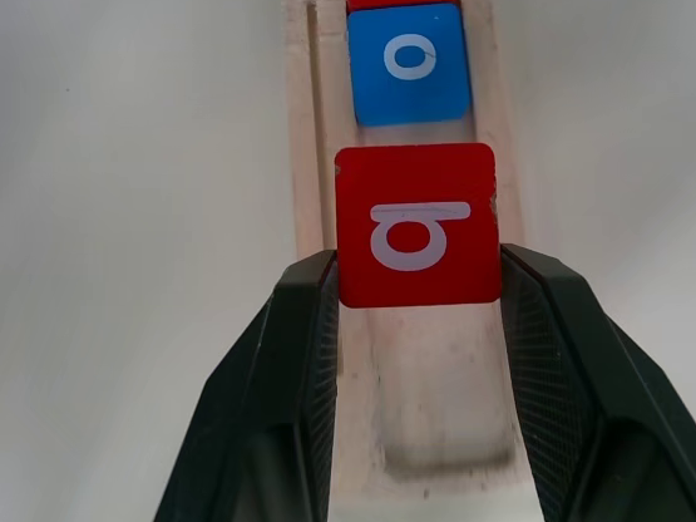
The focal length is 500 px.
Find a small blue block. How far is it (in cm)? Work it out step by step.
Location: (408, 49)
Endpoints: (404, 6), (414, 121)
Size in pixels = √((414 − 404)² + (121 − 6)²) = 115 px
Physical size ≈ 3.2 cm
Distance from the camera = focal length × physical size ÷ size in pixels = 500 × 3.2 ÷ 115 = 13.9 cm
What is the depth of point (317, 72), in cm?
13.8
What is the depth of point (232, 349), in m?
0.068
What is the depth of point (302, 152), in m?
0.138
